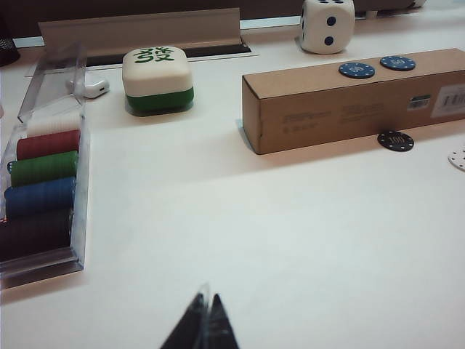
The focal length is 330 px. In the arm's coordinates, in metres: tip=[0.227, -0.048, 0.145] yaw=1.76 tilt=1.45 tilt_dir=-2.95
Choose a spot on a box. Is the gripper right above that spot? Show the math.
Box: at (349, 109)
Going straight down, the gripper lands: below the image
Offset right in the image ≈ 0.123 m
Offset up in the image ≈ 0.282 m
Image right, in the arm's axes = (cos(yaw), sin(yaw)) = (cos(1.76), sin(1.76)) = (-0.188, 0.982)
Image up, in the arm's axes = (-sin(yaw), cos(yaw)) = (-0.982, -0.188)
Move = offset right * image right + offset up * image up = 0.123 * (-0.188, 0.982) + 0.282 * (-0.982, -0.188) = (-0.300, 0.068) m
Target = tip + move = (0.227, -0.048) + (-0.300, 0.068) = (-0.073, 0.020) m
Length of the move = sqrt((-0.300)^2 + 0.068^2) = 0.308 m
Lined up (within 0.02 m)? 0.308 >= 0.02, so no
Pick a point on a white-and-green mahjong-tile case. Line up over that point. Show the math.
White-and-green mahjong-tile case: at (158, 80)
Going straight down, the gripper lands: below the image
Offset right in the image ≈ -0.097 m
Offset up in the image ≈ 0.343 m
Image right, in the arm's axes = (cos(yaw), sin(yaw)) = (cos(1.76), sin(1.76)) = (-0.188, 0.982)
Image up, in the arm's axes = (-sin(yaw), cos(yaw)) = (-0.982, -0.188)
Move = offset right * image right + offset up * image up = -0.097 * (-0.188, 0.982) + 0.343 * (-0.982, -0.188) = (-0.319, -0.160) m
Target = tip + move = (0.227, -0.048) + (-0.319, -0.160) = (-0.092, -0.208) m
Length of the move = sqrt((-0.319)^2 + (-0.160)^2) = 0.357 m
Already lined up (within 0.02 m)? 0.357 >= 0.02, so no
